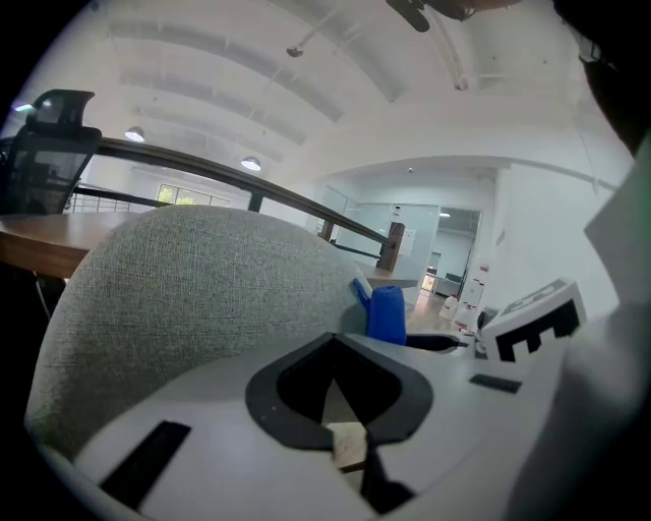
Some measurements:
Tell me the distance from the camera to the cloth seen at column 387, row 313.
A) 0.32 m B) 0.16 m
B
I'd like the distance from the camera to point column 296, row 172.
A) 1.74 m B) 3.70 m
B
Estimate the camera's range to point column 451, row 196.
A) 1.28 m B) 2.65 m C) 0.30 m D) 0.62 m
B
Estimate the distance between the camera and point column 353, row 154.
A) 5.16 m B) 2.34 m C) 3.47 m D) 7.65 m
B
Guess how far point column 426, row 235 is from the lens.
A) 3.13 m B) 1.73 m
A
